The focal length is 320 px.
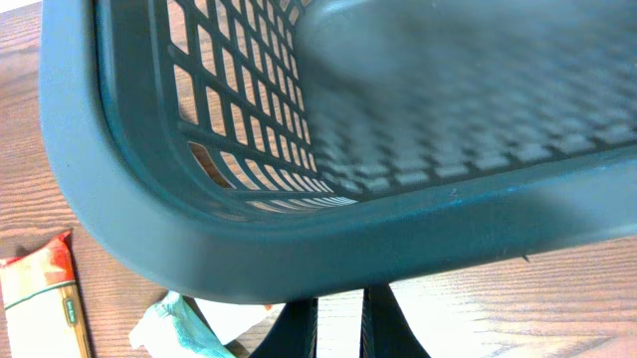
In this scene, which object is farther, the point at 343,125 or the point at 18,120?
the point at 18,120

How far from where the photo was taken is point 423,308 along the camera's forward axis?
32.2 centimetres

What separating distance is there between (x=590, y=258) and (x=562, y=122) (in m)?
0.131

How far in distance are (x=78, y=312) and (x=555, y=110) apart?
0.558 meters

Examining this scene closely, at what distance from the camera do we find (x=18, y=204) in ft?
1.419

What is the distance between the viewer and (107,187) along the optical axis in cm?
8.0

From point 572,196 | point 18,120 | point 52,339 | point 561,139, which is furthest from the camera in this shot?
point 18,120

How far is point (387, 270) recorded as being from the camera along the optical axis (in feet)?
0.231

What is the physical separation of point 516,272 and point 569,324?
0.062 meters

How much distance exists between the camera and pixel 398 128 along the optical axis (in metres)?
0.322

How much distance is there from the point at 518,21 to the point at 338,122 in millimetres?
203

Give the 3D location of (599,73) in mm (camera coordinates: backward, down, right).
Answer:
(-297, -99, 259)

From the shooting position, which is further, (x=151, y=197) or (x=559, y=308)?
(x=559, y=308)

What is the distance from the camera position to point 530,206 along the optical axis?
0.218 ft

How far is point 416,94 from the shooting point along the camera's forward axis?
0.324 metres

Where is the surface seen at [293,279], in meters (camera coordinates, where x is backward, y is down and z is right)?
(-0.073, 0.023, -0.006)

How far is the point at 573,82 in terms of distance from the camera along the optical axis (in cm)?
30.0

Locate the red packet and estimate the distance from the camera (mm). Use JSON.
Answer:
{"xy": [35, 299], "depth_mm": 365}
